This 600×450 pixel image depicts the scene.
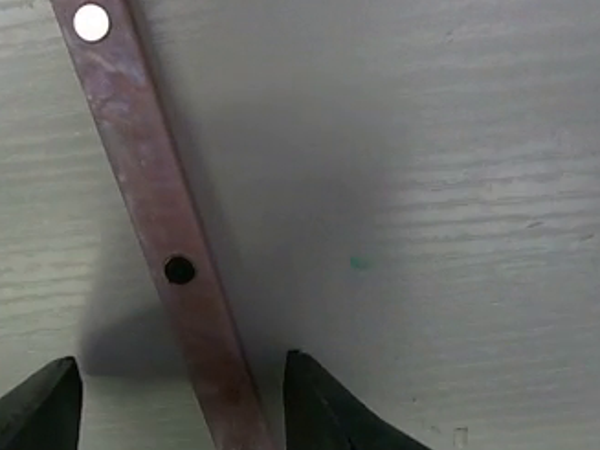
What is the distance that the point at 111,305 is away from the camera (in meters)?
0.15

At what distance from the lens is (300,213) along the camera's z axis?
0.463 ft

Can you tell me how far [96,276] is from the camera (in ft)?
0.47

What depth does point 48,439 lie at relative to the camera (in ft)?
0.36

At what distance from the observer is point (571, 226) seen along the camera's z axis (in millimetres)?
144

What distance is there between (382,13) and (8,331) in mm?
98

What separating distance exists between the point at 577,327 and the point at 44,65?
0.12 metres

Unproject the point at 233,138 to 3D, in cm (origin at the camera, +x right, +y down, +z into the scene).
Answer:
(-1.2, -1.6, 13.6)

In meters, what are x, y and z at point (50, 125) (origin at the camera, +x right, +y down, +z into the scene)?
(-0.047, -0.019, 0.134)

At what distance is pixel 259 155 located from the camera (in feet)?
0.45

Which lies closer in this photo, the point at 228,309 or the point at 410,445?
the point at 410,445

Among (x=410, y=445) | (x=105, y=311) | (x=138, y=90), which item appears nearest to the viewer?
(x=410, y=445)

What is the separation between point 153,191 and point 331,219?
0.03 metres

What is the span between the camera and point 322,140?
0.448 ft

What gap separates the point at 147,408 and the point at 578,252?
0.306ft

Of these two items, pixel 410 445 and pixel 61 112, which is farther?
pixel 61 112

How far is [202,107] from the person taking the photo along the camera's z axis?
5.26 inches

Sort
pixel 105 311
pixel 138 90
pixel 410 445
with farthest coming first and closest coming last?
pixel 105 311, pixel 138 90, pixel 410 445

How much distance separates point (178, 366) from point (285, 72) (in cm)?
6.4

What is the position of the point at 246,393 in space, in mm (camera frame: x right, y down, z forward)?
(-11, 35, 149)

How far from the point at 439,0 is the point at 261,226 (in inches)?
1.99

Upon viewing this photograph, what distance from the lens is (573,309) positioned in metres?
0.15

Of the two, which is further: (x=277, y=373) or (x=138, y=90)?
(x=277, y=373)
